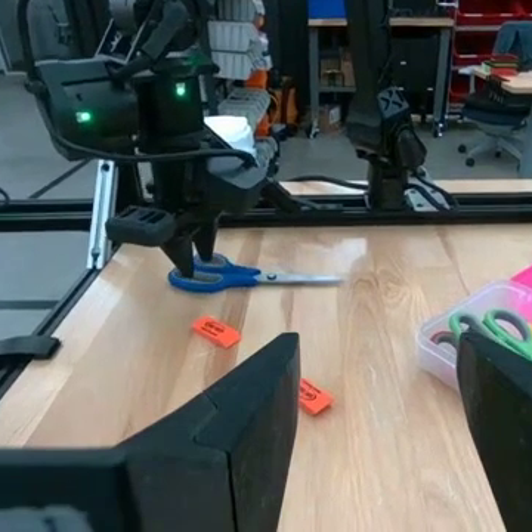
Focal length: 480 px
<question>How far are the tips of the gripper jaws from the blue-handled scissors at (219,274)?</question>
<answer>~0.439 m</answer>
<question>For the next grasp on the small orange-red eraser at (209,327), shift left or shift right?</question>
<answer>left</answer>
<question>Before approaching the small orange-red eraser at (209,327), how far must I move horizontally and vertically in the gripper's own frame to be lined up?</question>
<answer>left by 0.129 m / down by 0.158 m</answer>
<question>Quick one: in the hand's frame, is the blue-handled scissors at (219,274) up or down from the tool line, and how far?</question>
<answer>down by 0.135 m</answer>
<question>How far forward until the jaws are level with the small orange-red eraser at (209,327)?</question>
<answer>~0.313 m</answer>
